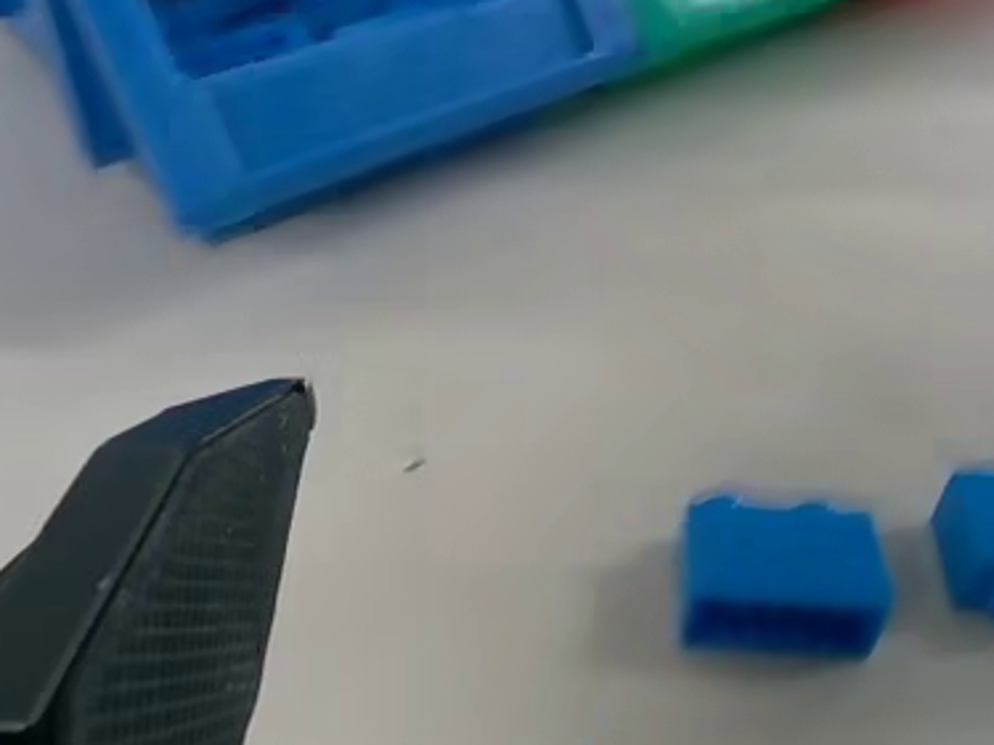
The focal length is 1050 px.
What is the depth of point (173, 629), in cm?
6.9
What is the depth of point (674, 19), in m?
0.261
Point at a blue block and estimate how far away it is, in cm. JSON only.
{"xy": [780, 579], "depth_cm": 16.2}
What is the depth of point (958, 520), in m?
0.176
